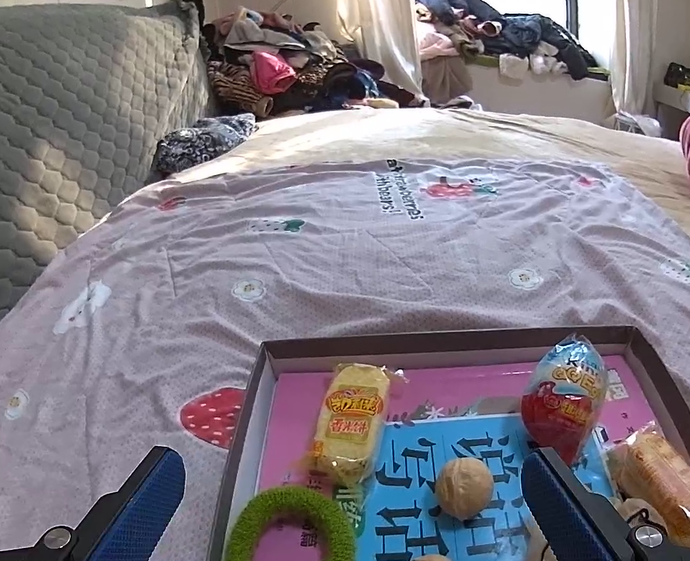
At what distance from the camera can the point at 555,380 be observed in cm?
21.5

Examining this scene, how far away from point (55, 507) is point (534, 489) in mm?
301

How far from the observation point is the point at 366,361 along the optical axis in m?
0.296

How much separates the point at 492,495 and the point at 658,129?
2786 millimetres

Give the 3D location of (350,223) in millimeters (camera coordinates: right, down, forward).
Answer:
(7, -71, 504)

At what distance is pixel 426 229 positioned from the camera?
0.470 meters

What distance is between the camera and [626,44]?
184.2 cm

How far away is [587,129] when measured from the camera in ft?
3.733

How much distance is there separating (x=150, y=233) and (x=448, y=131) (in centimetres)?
81.4

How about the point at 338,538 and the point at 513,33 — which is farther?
the point at 513,33

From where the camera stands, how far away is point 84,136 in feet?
2.354

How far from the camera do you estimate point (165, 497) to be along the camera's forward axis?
0.093 metres

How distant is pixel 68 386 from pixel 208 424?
0.534ft

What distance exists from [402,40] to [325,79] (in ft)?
2.690

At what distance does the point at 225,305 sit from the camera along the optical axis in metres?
0.381

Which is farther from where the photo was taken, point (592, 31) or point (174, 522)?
point (592, 31)

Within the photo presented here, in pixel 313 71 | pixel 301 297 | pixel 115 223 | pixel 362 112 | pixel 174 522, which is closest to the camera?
pixel 174 522

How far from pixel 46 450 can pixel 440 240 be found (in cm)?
44.3

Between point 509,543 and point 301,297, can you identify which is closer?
point 509,543

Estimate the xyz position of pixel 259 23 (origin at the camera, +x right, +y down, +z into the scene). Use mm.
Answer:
(-396, -1199, 1568)

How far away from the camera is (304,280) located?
1.307 ft

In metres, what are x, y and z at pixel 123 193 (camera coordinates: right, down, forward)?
(-0.523, -0.220, 0.843)

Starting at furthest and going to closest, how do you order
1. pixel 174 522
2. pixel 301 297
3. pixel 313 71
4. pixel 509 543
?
pixel 313 71 → pixel 301 297 → pixel 174 522 → pixel 509 543
